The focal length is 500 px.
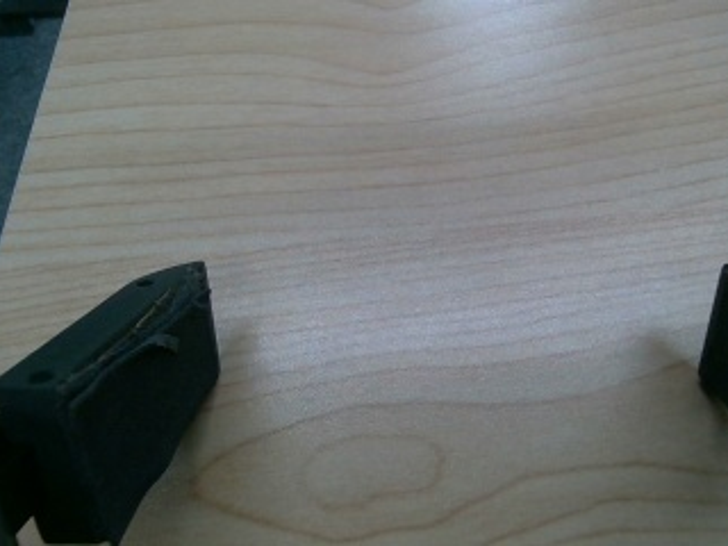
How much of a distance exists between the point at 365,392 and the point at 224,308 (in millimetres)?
35

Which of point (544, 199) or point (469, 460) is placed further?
point (544, 199)

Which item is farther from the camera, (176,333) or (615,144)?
(615,144)

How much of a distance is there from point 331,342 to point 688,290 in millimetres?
75

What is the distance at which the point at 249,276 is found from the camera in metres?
0.108

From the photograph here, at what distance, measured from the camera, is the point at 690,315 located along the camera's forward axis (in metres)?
0.095

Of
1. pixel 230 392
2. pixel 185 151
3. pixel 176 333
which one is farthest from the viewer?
pixel 185 151

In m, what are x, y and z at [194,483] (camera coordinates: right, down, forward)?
(-0.030, 0.038, 0.091)

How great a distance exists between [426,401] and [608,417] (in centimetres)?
3.4

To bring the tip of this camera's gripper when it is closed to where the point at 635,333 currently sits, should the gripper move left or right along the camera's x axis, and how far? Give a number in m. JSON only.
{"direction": "right", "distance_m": 0.035}

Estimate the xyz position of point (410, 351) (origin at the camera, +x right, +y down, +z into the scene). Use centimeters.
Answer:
(0.9, 1.6, 9.8)

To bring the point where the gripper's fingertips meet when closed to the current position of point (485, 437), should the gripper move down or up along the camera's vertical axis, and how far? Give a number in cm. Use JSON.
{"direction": "down", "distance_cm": 2.8}

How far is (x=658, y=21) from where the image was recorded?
12.9 cm

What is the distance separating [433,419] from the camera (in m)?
0.092

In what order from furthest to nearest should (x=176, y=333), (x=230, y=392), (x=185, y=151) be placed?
1. (x=185, y=151)
2. (x=230, y=392)
3. (x=176, y=333)

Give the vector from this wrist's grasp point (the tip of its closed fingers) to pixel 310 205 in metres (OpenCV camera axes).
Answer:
(-0.032, -0.017, 0.003)

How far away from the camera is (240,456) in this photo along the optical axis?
0.093 meters

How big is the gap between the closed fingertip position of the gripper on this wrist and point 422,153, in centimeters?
3.2

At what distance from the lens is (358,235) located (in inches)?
4.30

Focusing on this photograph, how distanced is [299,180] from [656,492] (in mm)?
96

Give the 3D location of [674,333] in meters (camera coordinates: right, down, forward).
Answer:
(0.062, 0.012, 0.094)

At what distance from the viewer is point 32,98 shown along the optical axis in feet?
3.798

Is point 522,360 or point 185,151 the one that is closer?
point 522,360

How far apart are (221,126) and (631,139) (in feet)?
0.329

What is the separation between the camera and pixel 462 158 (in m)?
0.115

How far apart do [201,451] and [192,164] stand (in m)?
0.066

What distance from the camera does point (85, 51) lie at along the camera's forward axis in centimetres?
14.0
